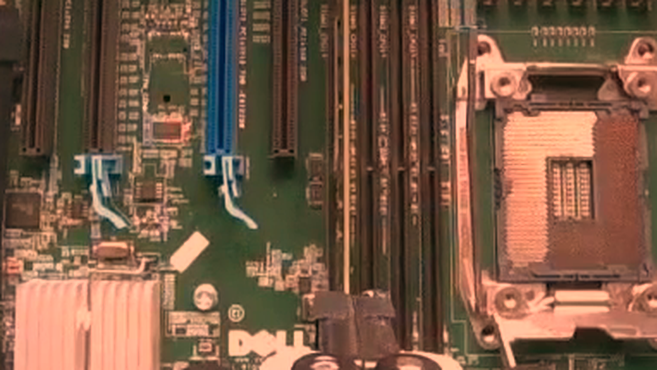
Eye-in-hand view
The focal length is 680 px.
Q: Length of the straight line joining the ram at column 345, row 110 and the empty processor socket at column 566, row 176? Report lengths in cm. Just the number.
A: 7.7
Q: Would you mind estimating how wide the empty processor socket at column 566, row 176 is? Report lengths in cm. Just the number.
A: 4.8
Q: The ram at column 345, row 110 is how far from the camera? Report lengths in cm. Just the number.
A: 22.6
